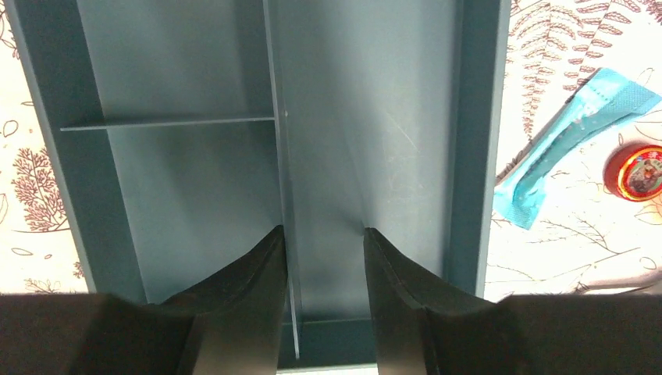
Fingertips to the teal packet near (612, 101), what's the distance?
130 millimeters
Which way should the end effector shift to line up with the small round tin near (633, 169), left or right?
right
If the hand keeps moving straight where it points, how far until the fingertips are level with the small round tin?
18 millimeters
